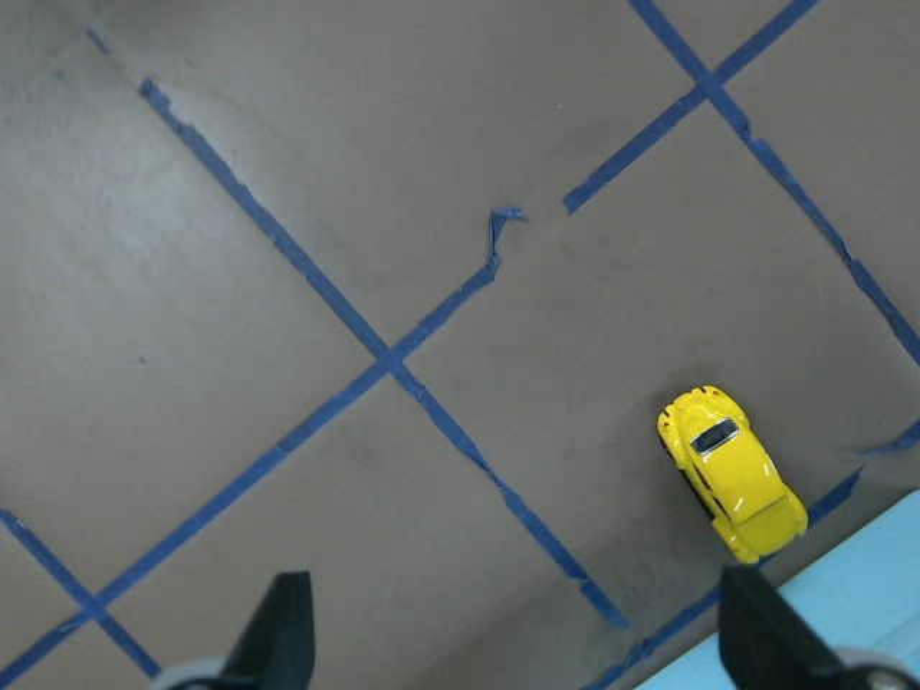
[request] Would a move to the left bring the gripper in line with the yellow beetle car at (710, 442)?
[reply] no
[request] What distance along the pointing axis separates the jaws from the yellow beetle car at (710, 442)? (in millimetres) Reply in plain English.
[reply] Depth-wise, along the approach, the yellow beetle car at (710, 442) lies in front of the fingers by 201 millimetres.
